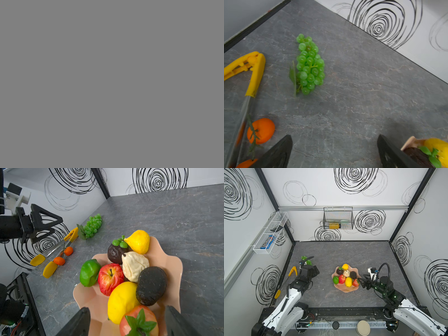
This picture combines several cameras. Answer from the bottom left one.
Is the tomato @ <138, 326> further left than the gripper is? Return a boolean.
false

